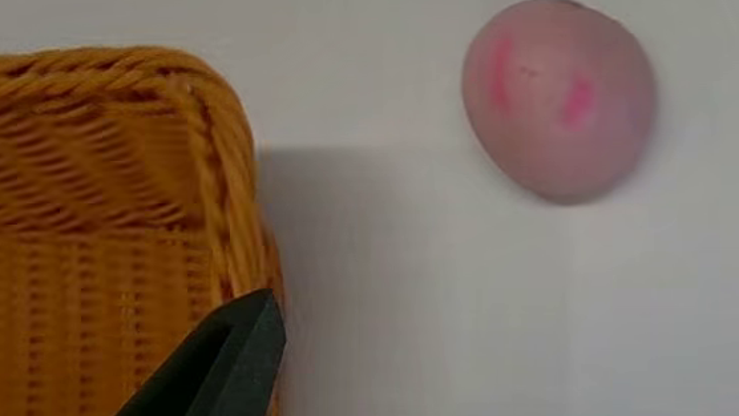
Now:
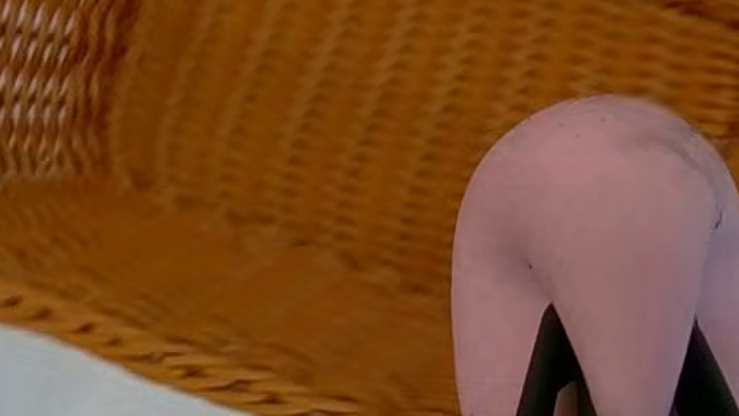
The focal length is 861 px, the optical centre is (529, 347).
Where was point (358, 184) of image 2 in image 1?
out of view
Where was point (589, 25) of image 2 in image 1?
[120, 261]
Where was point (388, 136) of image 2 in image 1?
out of view
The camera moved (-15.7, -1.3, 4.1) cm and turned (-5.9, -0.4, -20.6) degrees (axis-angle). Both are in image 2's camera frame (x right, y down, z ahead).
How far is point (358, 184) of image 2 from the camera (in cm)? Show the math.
Same point in image 1: out of view, so can't triangulate
Depth ≈ 31.3 cm
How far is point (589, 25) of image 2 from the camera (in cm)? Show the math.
Same point in image 1: (120, 261)
Lens distortion: small
Without the rotation = (120, 261) rotated by (5.9, 0.4, 20.6) degrees = (191, 31)
Shift in x = 191 - 589 = -398 px
Pixels from centre = 191 - 529 = -338 px
Depth = (focal length · move right - pixels from centre · move ahead) / shift = (861 · (-15.7) - (-338) · 4.1) / (-398) = (-13517.7 - (-1385.8)) / (-398) = -12131.9 / (-398) = 30.5 cm
